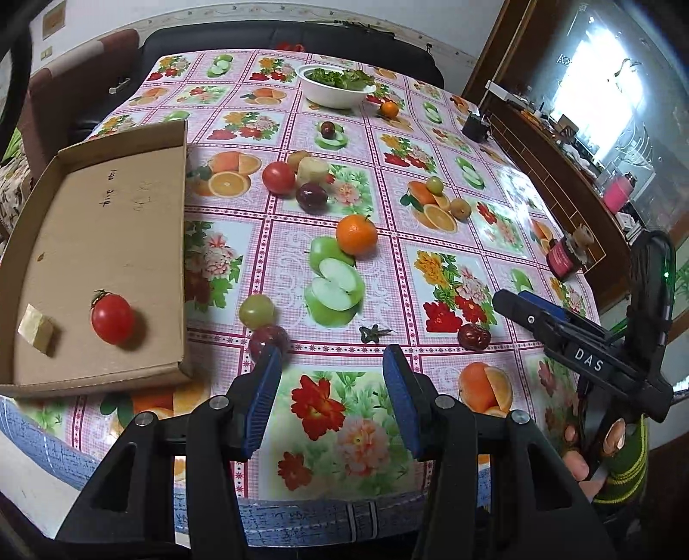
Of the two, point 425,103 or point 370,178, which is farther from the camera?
point 425,103

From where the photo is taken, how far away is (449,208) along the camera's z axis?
0.316 metres

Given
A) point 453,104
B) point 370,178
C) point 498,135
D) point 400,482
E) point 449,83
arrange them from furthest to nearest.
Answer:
point 449,83 > point 498,135 > point 453,104 > point 370,178 > point 400,482

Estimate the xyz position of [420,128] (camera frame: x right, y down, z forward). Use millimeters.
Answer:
(178, -308, 446)

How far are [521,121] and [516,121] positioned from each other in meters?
0.040

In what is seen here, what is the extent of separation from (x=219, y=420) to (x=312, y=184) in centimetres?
22.5

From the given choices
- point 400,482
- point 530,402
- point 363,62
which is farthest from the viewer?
point 363,62

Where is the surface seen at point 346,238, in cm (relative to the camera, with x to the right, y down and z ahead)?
(1.3, -3.7, 21.9)

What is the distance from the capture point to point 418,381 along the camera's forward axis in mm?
89

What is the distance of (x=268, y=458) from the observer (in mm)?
129

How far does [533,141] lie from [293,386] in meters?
1.292

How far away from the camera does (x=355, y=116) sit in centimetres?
39.8

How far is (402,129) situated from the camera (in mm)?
409

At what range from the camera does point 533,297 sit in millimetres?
192

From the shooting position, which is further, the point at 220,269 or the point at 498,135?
the point at 498,135

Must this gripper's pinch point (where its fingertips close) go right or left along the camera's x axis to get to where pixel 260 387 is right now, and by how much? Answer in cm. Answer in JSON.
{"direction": "left", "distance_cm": 2.5}

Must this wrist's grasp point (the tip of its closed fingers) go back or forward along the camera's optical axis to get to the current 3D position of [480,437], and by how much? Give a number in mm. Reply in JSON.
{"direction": "back", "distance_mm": 68}

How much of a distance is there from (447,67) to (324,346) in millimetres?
1888

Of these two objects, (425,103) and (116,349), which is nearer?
(116,349)

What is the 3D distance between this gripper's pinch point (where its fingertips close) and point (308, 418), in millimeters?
57

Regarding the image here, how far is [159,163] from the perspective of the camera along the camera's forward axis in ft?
0.800

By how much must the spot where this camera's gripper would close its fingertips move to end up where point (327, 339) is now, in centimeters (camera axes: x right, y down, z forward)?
(-0.3, 0.6, 5.7)

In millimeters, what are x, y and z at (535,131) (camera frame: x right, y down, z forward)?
(894, -660, 756)

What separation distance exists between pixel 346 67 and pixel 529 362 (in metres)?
0.657

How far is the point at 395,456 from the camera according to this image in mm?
143

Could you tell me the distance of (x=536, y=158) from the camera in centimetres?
78.4

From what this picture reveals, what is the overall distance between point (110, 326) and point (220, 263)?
0.102 m
